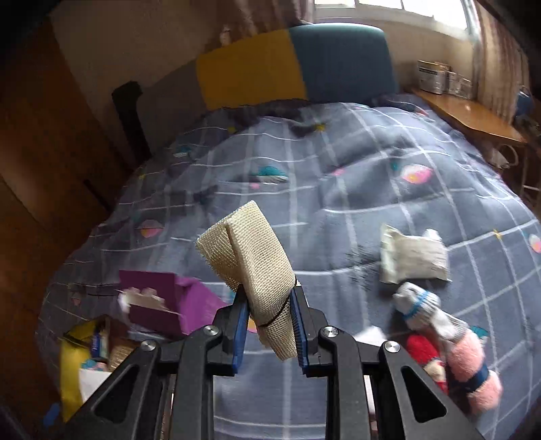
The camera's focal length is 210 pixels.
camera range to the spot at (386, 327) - 21.8 cm
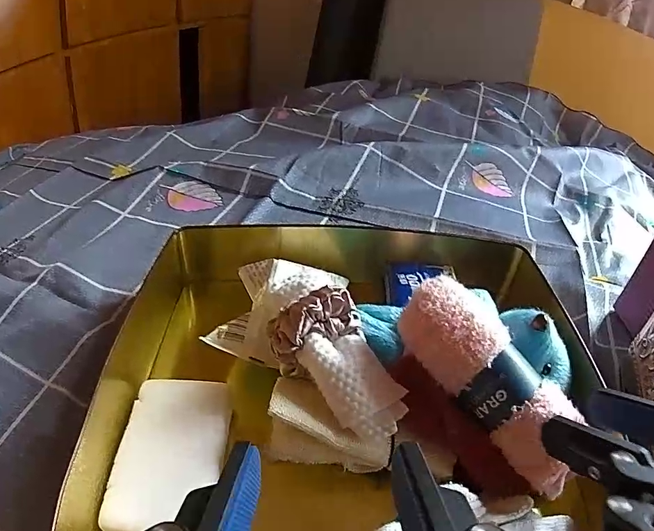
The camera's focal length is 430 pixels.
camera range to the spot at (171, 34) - 96.9 cm
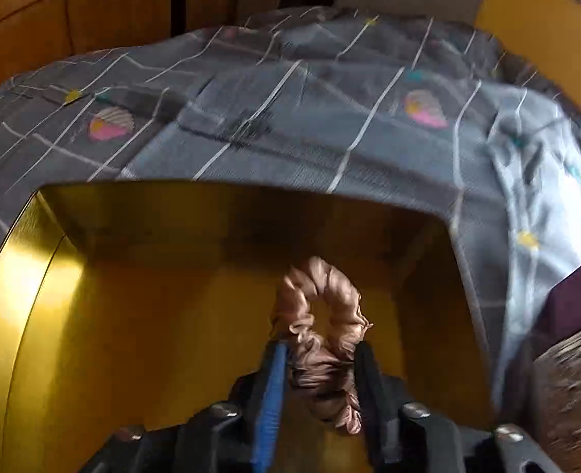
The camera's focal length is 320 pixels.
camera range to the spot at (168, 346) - 16.7 cm
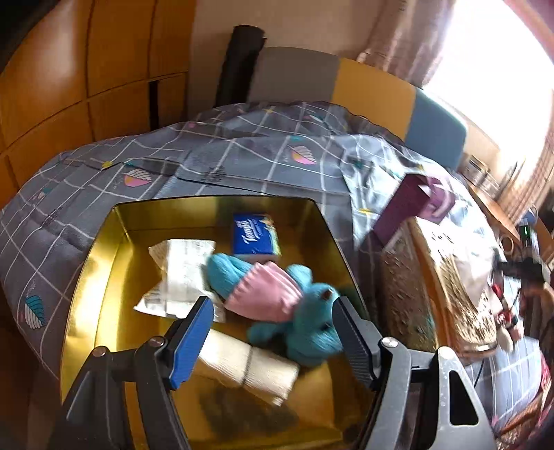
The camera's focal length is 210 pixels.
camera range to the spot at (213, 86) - 103.4 cm
